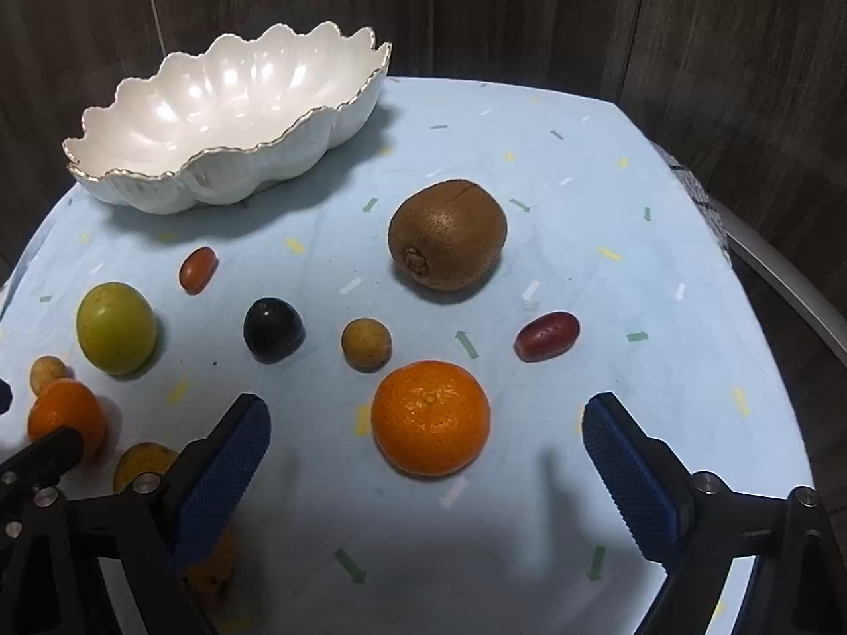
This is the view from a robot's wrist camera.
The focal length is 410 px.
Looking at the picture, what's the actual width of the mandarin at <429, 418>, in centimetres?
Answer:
The mandarin at <429, 418>: about 4.4 cm.
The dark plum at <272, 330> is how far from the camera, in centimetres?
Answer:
Depth: 17.5 cm.
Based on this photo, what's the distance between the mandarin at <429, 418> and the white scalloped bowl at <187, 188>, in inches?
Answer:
I get 7.2 in.
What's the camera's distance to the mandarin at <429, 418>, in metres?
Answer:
Approximately 0.136 m.
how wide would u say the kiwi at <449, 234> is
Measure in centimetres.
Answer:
I'd put it at 5.5 cm.
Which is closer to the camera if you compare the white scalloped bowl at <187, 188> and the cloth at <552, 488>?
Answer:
The cloth, I think.
